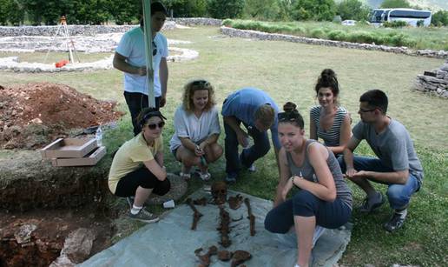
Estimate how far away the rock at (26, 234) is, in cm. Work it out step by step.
Opposite edges: (16, 241), (36, 225)
Actual size ~ 30.2 cm
Apparent size = sqrt((36 - 16)**2 + (241 - 225)**2) = 26 px
Focal length ~ 350 px
Distance = focal length * actual size / apparent size = 350 * 30.2 / 26 = 406.5 cm
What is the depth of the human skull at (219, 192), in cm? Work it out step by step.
Opposite edges: (218, 181), (218, 205)
Actual size ~ 27.8 cm
Apparent size = 205 - 181 = 24 px
Distance = focal length * actual size / apparent size = 350 * 27.8 / 24 = 405.4 cm
